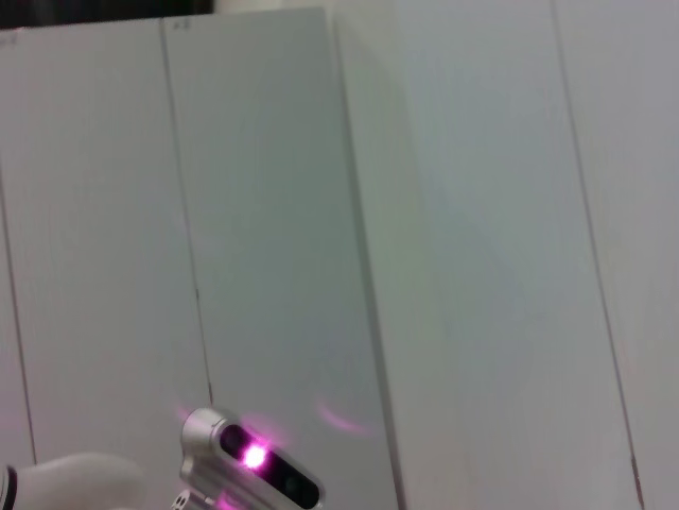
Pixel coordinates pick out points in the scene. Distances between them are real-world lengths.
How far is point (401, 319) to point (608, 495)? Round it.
0.5 meters.
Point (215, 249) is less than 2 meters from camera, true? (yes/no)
Yes.
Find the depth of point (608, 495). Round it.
0.6 meters.
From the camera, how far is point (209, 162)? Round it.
1.3 meters.
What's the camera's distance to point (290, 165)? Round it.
1.3 meters.
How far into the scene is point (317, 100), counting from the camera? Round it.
1.3 meters.
